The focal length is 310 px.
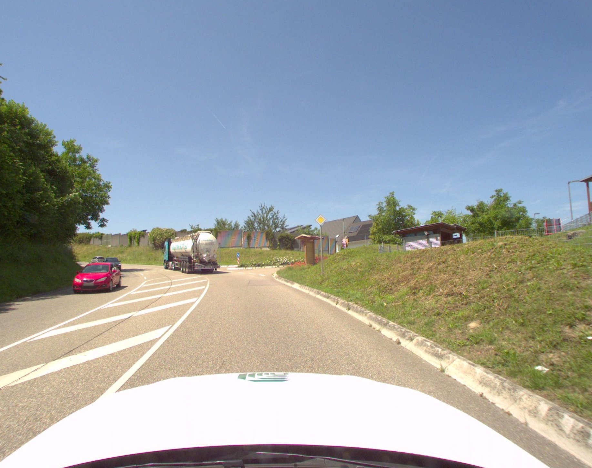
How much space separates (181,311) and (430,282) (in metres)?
6.37

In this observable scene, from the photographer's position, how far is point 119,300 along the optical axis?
36.1ft

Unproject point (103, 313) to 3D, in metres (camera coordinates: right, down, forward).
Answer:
(-5.48, 2.21, 8.15)

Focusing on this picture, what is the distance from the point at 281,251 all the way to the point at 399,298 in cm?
4406

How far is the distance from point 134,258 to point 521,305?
231ft

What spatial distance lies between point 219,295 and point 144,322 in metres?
4.87

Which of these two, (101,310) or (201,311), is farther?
(101,310)

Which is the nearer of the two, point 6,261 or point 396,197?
point 6,261

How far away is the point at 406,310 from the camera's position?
21.8 feet

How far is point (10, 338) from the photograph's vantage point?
5.50 meters

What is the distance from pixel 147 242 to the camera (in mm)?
69372

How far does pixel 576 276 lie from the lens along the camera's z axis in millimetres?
4811

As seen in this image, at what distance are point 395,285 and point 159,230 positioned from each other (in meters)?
62.6

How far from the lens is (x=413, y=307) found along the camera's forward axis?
6736 mm

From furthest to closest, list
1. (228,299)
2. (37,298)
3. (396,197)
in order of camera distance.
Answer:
(396,197)
(37,298)
(228,299)

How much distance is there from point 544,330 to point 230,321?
5.40m

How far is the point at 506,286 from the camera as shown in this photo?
5635 millimetres

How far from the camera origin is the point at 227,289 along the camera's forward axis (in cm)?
1407

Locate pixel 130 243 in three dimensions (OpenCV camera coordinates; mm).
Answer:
(-42077, 2390, 74627)

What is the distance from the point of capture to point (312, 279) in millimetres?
14928

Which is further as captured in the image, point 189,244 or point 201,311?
point 189,244

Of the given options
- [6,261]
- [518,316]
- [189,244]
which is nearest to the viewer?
[518,316]

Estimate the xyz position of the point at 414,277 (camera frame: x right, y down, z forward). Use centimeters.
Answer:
(303, 113, 862)
